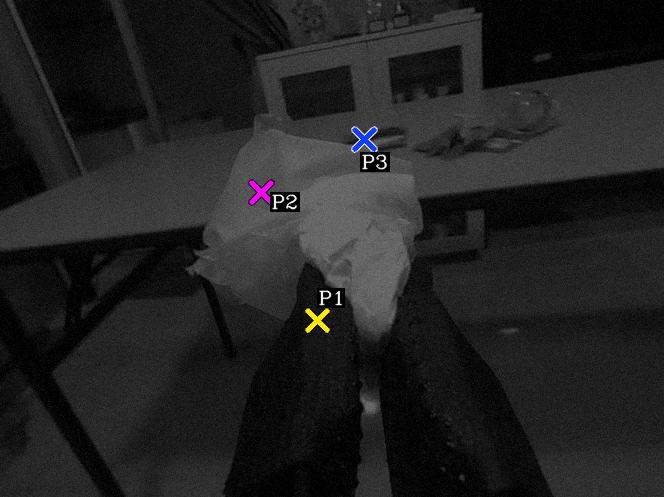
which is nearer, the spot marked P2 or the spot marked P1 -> It's the spot marked P1.
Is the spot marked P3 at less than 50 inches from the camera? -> Yes.
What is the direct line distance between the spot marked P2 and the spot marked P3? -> roughly 20.6 inches
